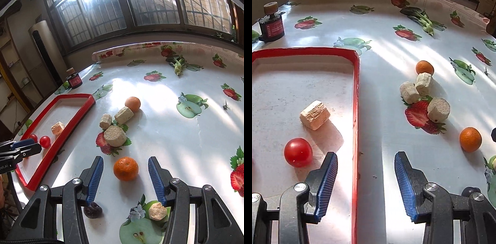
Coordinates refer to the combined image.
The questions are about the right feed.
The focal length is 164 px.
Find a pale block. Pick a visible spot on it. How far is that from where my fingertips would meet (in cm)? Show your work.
Where the fingertips would meet: at (364, 156), depth ~ 13.1 cm
Pale block: at (314, 115), depth ~ 18.3 cm
Forward = object depth - fingertip depth = 18.3 - 13.1 = 5.2 cm
Right of the fingertips ~ -5.8 cm
Down from the fingertips ~ -3.3 cm
Distance = sqrt(forward**2 + right**2 + down**2) = sqrt(5.2**2 + (-5.8)**2 + (-3.3)**2) = 8.5 cm
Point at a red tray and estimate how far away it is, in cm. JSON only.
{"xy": [357, 104], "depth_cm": 19.7}
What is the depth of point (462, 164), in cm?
19.4
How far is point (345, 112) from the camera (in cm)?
22.1
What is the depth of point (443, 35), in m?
0.43
